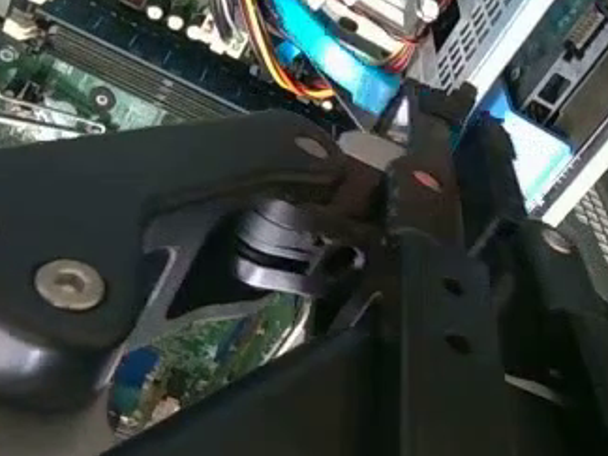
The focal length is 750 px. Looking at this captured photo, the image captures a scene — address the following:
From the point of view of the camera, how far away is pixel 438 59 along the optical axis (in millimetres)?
236

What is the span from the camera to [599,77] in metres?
0.180

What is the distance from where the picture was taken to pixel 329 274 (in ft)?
0.361

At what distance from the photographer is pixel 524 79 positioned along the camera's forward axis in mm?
188

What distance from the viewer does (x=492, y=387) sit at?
0.077m

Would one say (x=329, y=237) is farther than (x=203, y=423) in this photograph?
Yes

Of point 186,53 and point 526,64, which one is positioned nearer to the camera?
point 526,64

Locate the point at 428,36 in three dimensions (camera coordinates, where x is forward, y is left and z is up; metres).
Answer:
(0.257, -0.044, 0.068)

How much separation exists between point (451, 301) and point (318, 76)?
224 millimetres

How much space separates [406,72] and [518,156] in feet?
0.297

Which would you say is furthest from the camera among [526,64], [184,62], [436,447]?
[184,62]

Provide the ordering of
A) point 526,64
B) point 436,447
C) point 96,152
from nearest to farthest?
point 436,447 < point 96,152 < point 526,64

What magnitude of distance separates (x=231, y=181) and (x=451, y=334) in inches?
1.36

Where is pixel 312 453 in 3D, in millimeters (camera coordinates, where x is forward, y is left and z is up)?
(71, -1, -21)

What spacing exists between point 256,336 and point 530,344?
0.278 m

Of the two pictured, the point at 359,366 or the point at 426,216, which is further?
the point at 426,216

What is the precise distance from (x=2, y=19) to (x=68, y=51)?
1.62 inches

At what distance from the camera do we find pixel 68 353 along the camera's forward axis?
68 mm

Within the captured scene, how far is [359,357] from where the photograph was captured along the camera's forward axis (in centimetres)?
8.4

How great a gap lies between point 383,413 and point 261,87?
267mm

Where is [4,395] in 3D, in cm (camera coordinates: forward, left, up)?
(7.0, 2.6, -1.5)

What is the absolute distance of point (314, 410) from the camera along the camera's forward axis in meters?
0.076

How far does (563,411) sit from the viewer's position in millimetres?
88
